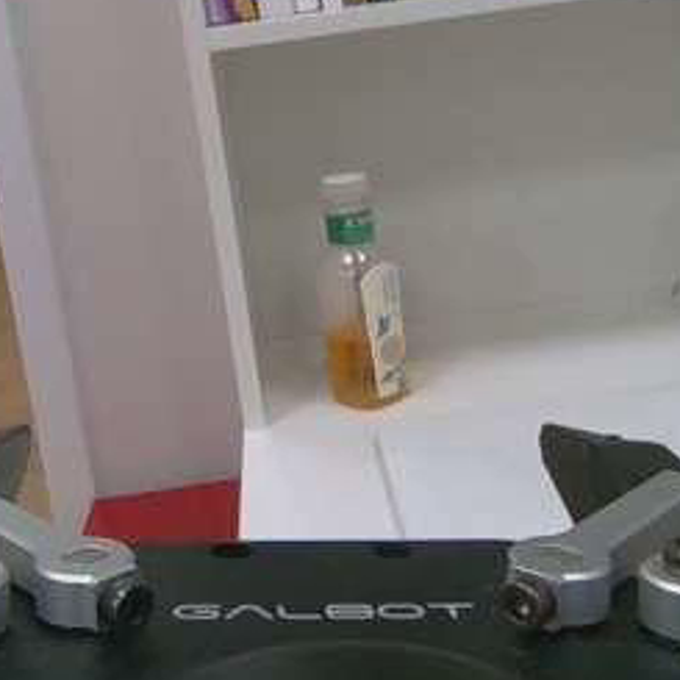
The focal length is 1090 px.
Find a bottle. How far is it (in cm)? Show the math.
Position in the image: (359, 290)
Edge pixels: (348, 172), (370, 407)
Size in pixels = √((370 - 348)² + (407 - 172)²) = 236 px
True size ≈ 20.6 cm
Depth = focal length · true size / size in pixels = 1090 · 20.6 / 236 = 95.1 cm
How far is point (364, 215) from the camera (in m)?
0.939
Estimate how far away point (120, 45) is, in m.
1.133
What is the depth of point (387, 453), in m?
0.865
